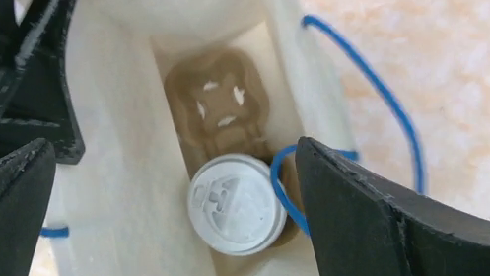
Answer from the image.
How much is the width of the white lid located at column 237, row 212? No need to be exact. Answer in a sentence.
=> The width across the white lid located at column 237, row 212 works out to 8 centimeters.
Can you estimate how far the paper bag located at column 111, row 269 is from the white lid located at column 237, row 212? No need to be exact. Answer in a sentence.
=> Going straight from the white lid located at column 237, row 212 to the paper bag located at column 111, row 269 covers 14 centimeters.
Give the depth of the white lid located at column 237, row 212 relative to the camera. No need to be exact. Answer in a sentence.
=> The white lid located at column 237, row 212 sits 38 centimeters from the camera.
